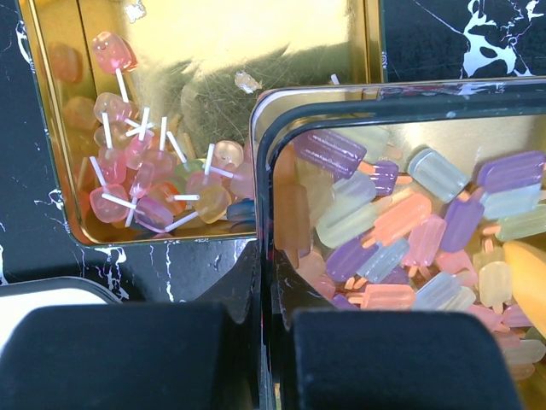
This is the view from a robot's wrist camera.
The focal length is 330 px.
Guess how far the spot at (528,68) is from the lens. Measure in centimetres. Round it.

around 18 centimetres

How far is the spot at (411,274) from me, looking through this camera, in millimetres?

around 163 millimetres

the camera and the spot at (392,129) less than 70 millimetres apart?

no

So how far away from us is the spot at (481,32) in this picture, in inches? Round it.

around 7 inches

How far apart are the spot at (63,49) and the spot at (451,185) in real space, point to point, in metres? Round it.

around 0.23 metres

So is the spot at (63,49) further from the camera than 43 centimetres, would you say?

no

